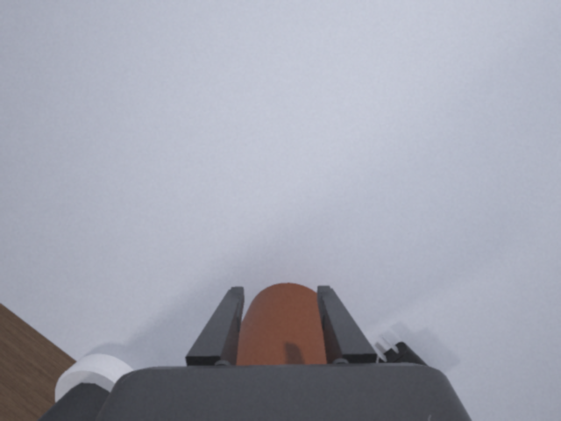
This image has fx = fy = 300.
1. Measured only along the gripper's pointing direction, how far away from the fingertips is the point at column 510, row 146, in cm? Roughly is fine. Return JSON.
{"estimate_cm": 9}
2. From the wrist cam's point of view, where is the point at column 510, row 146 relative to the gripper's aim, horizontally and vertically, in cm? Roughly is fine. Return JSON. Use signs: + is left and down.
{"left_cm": -16, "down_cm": -5}
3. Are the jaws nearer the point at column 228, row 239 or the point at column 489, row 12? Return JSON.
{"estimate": "point at column 228, row 239"}
